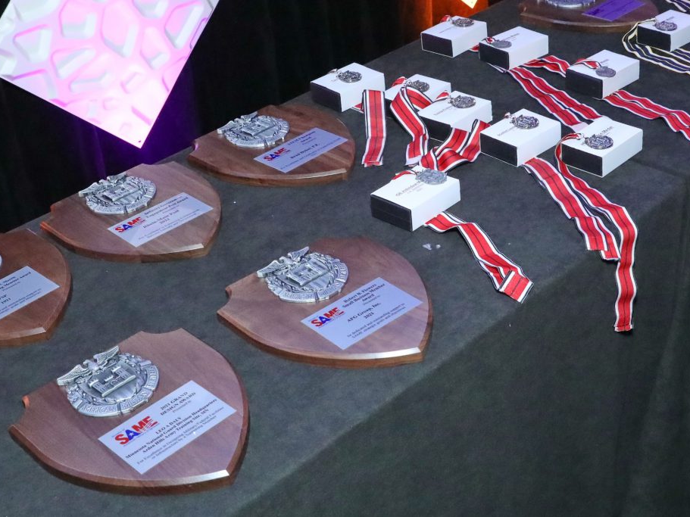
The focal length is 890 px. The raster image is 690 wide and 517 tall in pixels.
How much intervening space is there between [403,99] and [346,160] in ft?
0.69

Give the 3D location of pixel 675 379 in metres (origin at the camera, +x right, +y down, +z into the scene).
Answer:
(0.53, 0.19, 1.43)

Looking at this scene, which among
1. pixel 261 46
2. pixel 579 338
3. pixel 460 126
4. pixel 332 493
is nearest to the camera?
pixel 332 493

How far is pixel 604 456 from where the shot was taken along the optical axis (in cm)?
138

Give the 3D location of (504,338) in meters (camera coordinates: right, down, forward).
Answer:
(0.21, 0.10, 1.16)

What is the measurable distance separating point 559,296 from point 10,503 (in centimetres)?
74

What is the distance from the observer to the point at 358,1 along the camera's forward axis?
2223mm

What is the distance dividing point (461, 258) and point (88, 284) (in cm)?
54

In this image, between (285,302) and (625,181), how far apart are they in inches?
23.3

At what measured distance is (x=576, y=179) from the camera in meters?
1.40

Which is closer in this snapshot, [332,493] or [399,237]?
[332,493]

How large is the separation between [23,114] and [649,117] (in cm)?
121

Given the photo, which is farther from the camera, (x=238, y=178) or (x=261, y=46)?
(x=261, y=46)

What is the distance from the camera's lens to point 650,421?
143cm

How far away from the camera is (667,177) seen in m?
1.39

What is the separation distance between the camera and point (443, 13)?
250 centimetres

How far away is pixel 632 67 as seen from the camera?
1680mm

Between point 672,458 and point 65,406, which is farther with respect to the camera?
point 672,458

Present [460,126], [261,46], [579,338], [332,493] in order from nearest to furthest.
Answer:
1. [332,493]
2. [579,338]
3. [460,126]
4. [261,46]

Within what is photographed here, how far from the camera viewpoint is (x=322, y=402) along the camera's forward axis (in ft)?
3.43

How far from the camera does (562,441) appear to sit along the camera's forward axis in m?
1.30

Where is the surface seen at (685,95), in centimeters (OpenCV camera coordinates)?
(62, -30, 163)

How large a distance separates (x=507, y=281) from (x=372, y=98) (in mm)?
584
